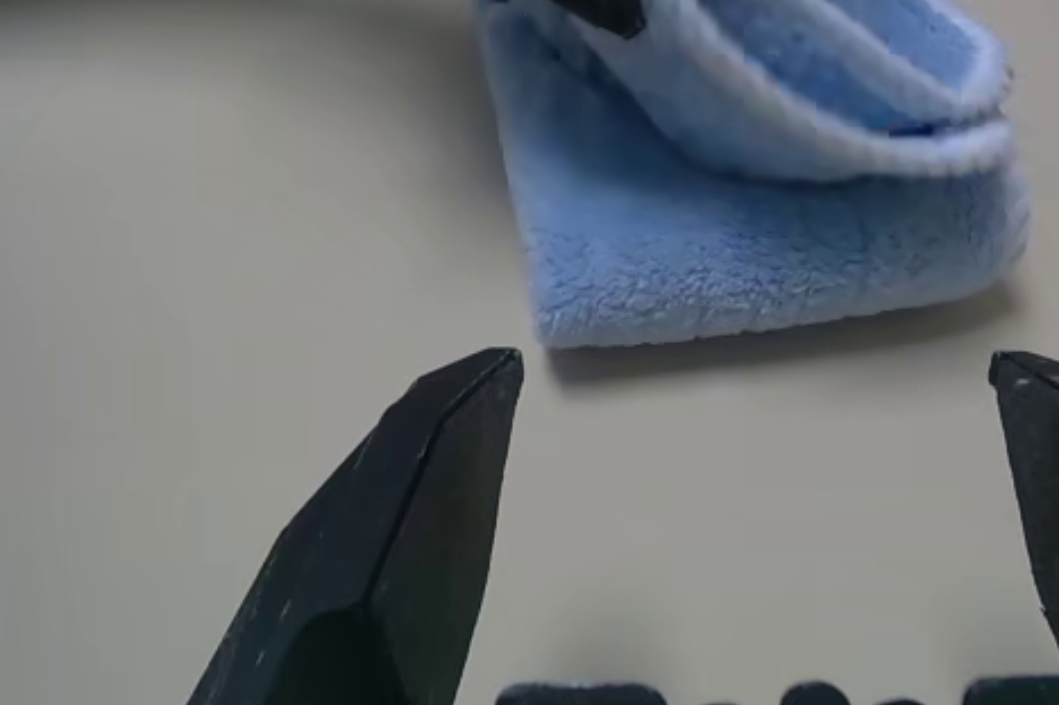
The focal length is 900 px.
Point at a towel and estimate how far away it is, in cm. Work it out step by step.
Pixel: (790, 155)
Edges: (505, 158), (1006, 61)
Size in the image = √((1006 − 505)² + (158 − 61)²) = 510 px
Real size ≈ 13.6 cm
Distance = focal length × real size / size in the image = 900 × 13.6 / 510 = 24.0 cm
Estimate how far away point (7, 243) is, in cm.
22.0
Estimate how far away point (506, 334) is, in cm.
22.0
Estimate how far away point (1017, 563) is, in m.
0.195
